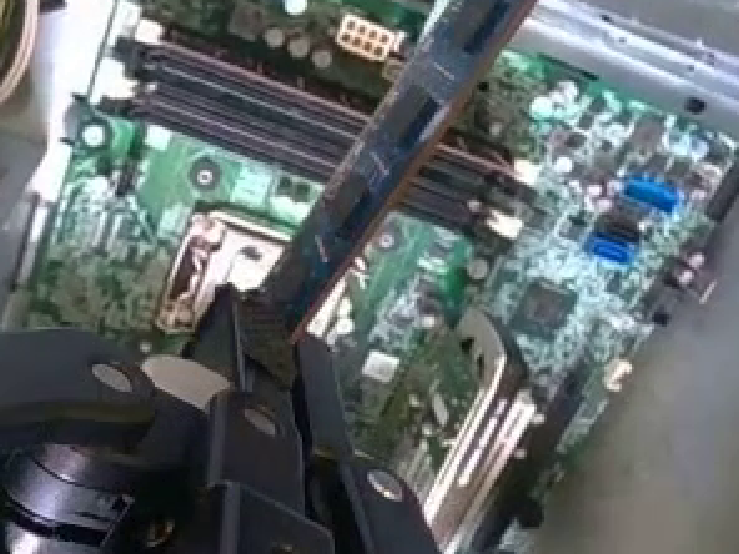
am i right that the green motherboard at (535,275) is further from camera than point (210,477)
Write 1 for yes and 0 for no.
1
Quick one: point (243,1) or the ram at (410,143), which is farther out from the camera? Answer in a sentence.
Depth comparison of the ram at (410,143) and point (243,1): the farther is point (243,1).
Depth-wise, which is further back, point (505,512) or point (730,492)? Answer in a sentence.
Of point (505,512) and point (730,492), the more distant from the viewpoint is point (505,512).
